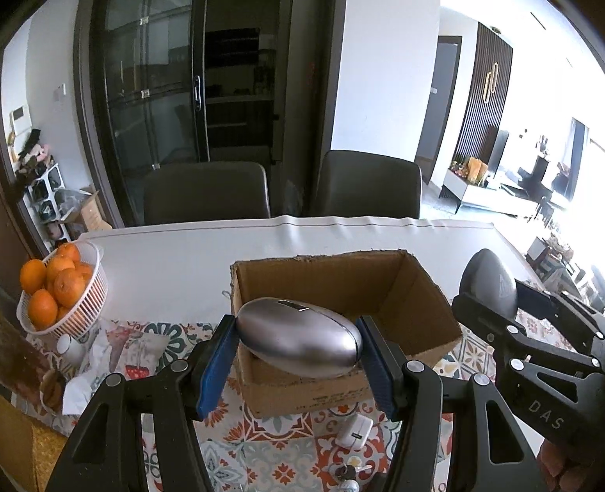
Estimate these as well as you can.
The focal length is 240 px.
I need to know which is nearer the camera, point (310,151) or point (447,128).
Options: point (310,151) | point (447,128)
point (310,151)
Is point (440,172) set back farther from the camera than point (142,182)?
Options: No | Yes
Yes
Depth of point (125,165) from the viewer?
Options: 0.74 m | 0.44 m | 1.24 m
1.24 m
How far is point (142,356) from point (440,172)?
Options: 3.16 m | 6.48 m | 13.30 m | 1.54 m
3.16 m
Verify: point (142,356) has smaller depth from the camera than point (389,82).
Options: No | Yes
Yes
